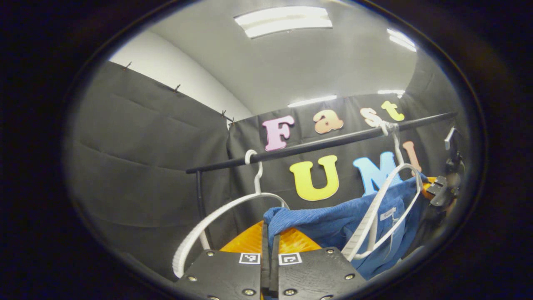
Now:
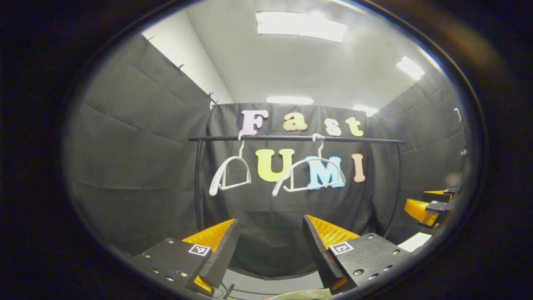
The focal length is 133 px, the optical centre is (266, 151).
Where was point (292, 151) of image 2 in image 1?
[334, 157]
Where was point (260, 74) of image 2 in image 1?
[271, 81]
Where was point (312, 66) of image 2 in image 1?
[319, 58]
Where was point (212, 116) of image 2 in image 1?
[231, 136]
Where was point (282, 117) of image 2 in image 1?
[311, 119]
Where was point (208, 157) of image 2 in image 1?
[235, 182]
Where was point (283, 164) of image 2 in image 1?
[326, 176]
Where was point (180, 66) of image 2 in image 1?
[176, 88]
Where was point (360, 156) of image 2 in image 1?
[411, 143]
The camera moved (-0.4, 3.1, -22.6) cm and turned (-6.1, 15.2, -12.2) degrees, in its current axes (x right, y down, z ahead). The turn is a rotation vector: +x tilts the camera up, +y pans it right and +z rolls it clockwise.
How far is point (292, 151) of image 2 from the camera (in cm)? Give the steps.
Same point in image 1: (334, 157)
Lens distortion: too large to triangulate
Depth by eye: about 107.9 cm
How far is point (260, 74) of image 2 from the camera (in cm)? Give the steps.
Same point in image 1: (271, 81)
Lens distortion: too large to triangulate
Depth by eye: about 209.2 cm
